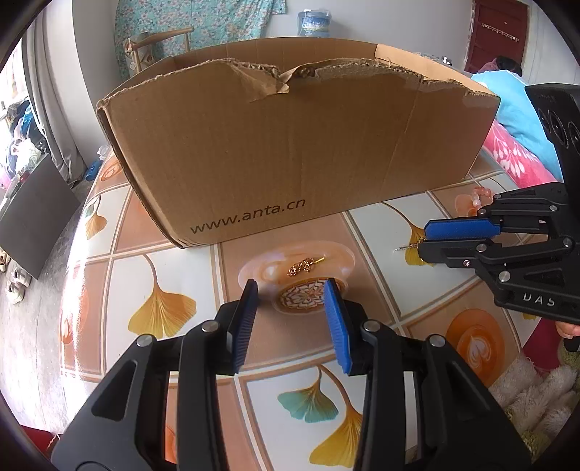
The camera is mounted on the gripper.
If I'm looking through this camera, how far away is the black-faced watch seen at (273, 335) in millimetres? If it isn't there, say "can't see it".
can't see it
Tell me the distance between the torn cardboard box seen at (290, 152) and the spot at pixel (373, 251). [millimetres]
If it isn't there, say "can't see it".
Approx. 86 mm
